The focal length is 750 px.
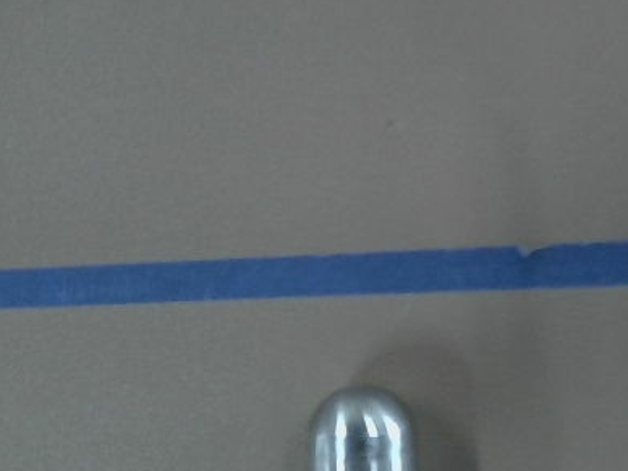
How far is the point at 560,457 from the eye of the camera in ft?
0.55

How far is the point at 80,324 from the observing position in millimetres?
191

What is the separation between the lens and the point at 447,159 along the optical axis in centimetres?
17.8

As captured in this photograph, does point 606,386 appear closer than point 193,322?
Yes

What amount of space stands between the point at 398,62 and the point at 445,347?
69 millimetres

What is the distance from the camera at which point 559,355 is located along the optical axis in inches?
6.68

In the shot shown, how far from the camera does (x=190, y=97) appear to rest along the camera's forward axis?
0.626 ft

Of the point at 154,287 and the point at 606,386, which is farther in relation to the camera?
the point at 154,287

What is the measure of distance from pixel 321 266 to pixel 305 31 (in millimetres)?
57

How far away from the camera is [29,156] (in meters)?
0.20

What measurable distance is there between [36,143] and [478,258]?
0.377 ft

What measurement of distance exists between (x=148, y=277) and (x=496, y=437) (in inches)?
3.66

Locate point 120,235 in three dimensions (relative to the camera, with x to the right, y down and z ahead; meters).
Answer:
(-0.048, 0.000, 0.191)

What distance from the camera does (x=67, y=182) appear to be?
195 mm

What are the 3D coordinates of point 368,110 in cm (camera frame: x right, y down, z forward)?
(1.3, -3.0, 18.2)

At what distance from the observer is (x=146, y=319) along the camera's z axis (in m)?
0.19

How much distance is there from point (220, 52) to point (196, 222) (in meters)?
0.04

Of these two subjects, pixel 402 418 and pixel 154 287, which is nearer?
pixel 402 418

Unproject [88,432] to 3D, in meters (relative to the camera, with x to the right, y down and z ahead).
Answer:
(-0.056, 0.049, 0.188)

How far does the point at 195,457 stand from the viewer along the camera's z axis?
0.601 feet

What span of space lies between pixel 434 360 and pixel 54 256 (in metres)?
0.10
